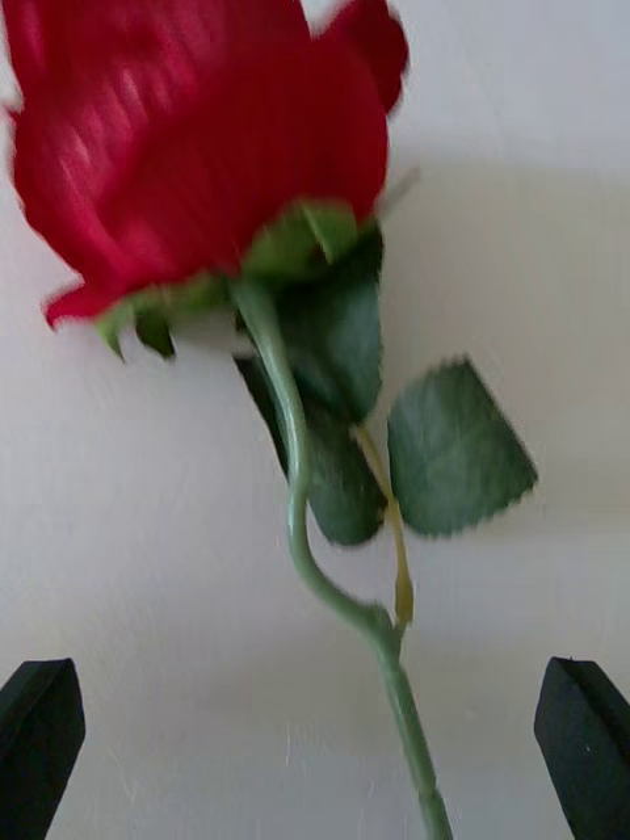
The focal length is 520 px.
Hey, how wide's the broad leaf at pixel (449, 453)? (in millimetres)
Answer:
About 29 mm.
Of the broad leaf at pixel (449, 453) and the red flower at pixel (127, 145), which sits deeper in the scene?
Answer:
The broad leaf is further away.
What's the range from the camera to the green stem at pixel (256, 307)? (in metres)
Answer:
That's 0.109 m.
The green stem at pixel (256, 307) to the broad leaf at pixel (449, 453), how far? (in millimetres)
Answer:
Roughly 51 mm.
